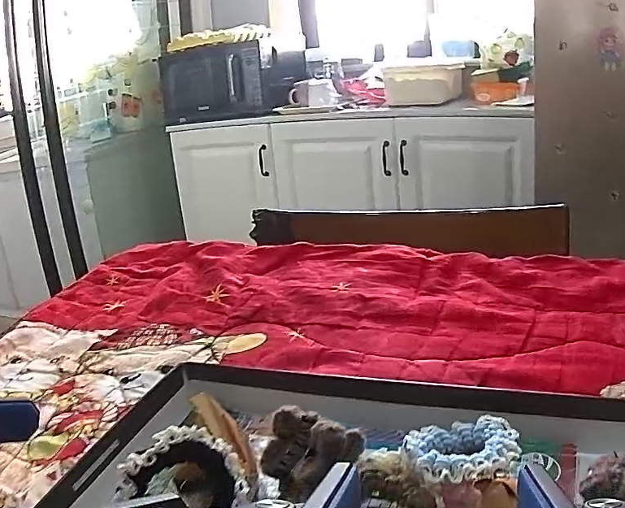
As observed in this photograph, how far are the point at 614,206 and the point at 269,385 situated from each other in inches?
46.50

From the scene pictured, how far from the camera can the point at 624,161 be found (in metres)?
1.26

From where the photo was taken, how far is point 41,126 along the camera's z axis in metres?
1.89

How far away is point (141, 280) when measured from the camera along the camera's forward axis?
710mm

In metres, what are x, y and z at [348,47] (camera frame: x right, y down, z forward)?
(0.114, -0.814, 2.295)

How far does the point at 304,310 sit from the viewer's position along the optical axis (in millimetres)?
574

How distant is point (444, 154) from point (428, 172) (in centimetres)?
7.9

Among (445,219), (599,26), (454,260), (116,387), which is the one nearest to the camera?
(116,387)

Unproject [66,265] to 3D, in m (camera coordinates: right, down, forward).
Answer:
(-0.888, 0.018, 2.050)

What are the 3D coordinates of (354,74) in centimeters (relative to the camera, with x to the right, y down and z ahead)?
(13.7, -67.1, 219.6)

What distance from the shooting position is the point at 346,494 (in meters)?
0.11

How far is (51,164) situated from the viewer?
192.8cm

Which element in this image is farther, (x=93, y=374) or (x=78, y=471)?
(x=93, y=374)

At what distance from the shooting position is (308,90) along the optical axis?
2094mm

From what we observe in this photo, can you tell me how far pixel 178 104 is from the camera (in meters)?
2.27

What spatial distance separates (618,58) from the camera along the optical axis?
1196mm

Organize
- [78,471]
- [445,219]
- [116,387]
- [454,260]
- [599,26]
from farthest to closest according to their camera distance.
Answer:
[599,26]
[445,219]
[454,260]
[116,387]
[78,471]

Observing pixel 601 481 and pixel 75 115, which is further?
pixel 75 115

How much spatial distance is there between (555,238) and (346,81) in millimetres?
1516

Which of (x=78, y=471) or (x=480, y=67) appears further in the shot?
(x=480, y=67)

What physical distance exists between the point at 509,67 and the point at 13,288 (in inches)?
96.17

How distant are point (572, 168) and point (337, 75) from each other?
107.8cm

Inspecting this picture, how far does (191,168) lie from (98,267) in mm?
1554
